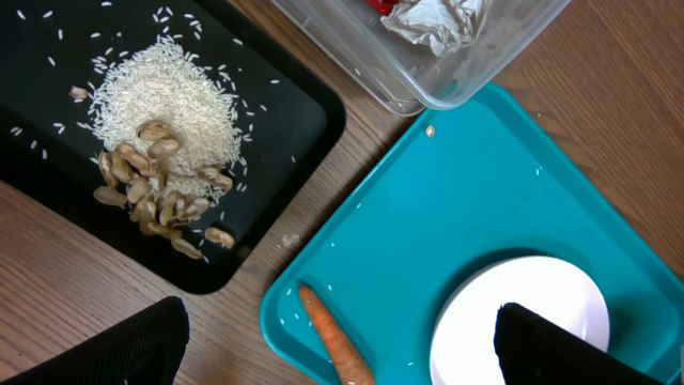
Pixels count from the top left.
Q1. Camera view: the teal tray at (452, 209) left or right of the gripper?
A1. right

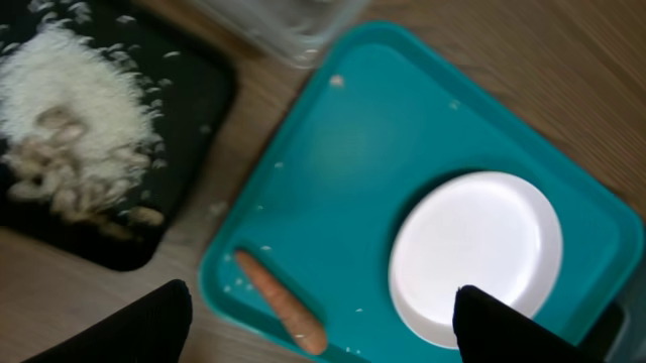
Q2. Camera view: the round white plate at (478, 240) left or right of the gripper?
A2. right

